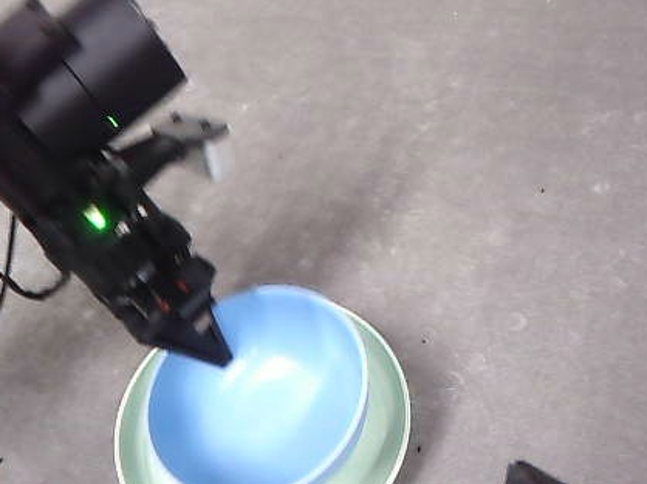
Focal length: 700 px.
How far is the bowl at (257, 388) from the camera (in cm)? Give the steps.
True size ≈ 14.3 cm
Opposite edges: (180, 479), (346, 318)
Size in pixels = √((346 - 180)² + (479 - 318)²) = 231 px
Distance = focal length · true size / size in pixels = 700 · 14.3 / 231 = 43.3 cm
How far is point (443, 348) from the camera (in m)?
0.485
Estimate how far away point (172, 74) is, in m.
0.337
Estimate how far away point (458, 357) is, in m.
0.478
